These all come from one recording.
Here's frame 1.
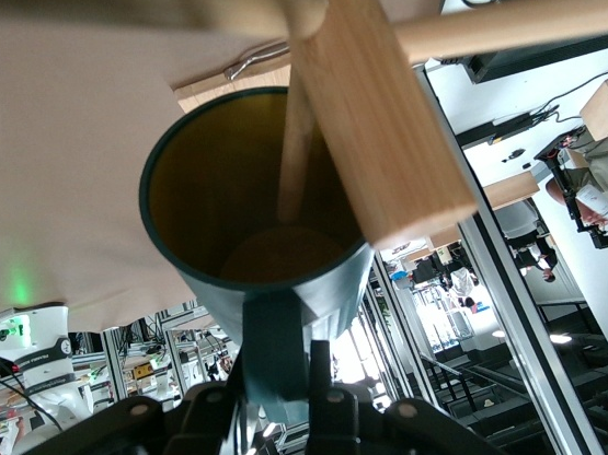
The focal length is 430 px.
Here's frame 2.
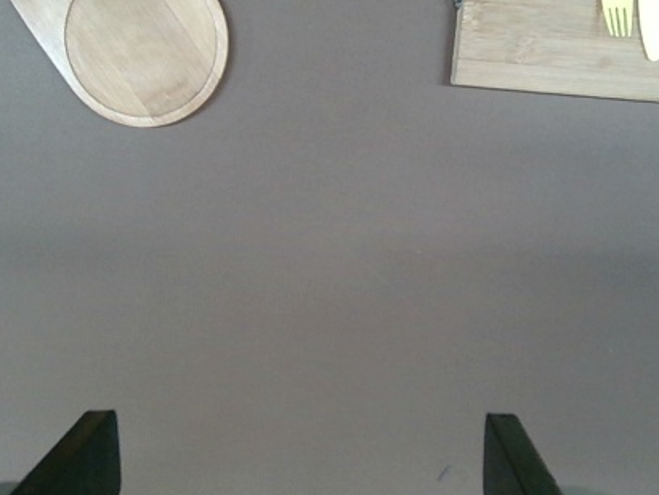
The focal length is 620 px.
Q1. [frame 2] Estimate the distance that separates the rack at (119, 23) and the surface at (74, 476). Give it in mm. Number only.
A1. 430

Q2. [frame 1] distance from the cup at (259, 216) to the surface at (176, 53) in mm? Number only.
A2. 296

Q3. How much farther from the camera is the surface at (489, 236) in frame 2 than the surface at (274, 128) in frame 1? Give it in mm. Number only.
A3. 372

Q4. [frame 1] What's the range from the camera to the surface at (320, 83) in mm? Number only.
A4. 93

